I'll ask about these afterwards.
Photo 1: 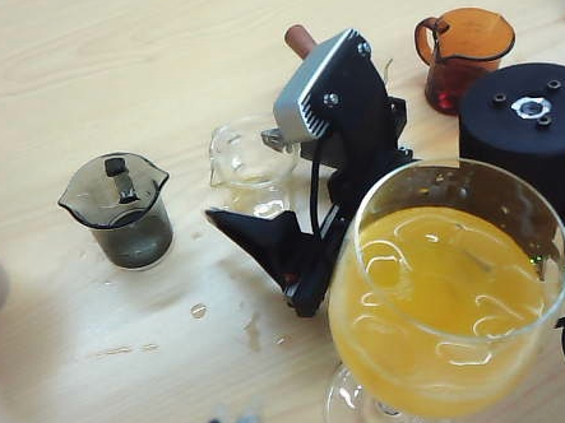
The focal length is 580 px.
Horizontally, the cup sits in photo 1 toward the right.
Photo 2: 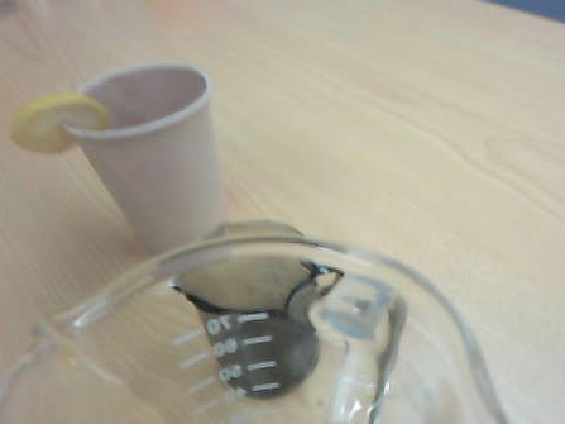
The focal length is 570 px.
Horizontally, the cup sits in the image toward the left.
